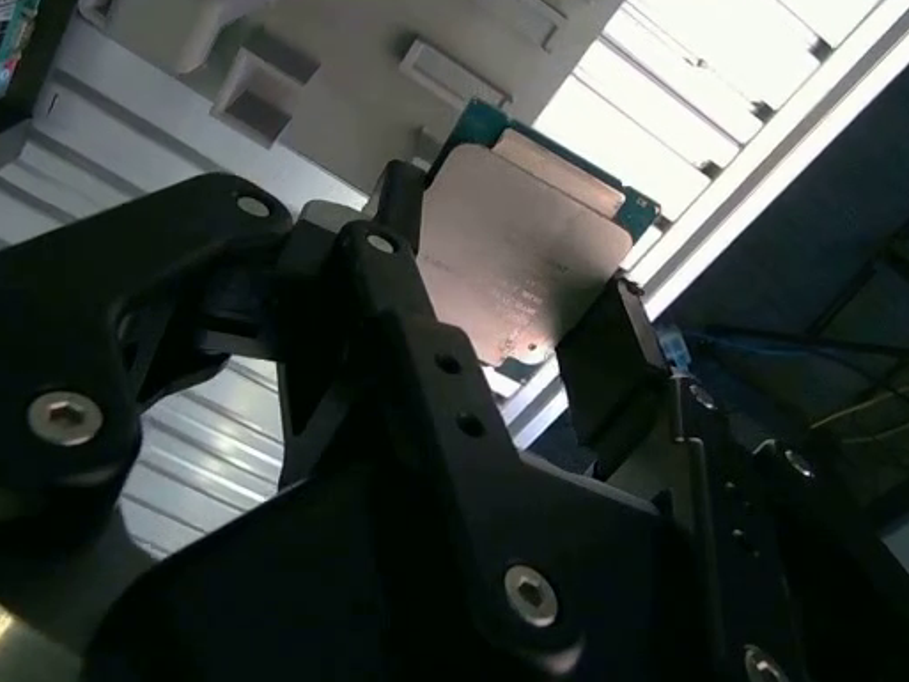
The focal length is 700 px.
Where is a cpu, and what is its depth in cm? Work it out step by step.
Location: (520, 255)
Edges: (423, 194), (594, 298)
Span in the image = √((594 − 423)² + (298 − 194)²) = 200 px
Physical span ≈ 4.2 cm
Depth = focal length × physical span ÷ span in the image = 700 × 4.2 ÷ 200 = 14.7 cm
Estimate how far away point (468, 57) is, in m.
0.350
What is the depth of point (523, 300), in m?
0.148
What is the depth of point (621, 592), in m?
0.074
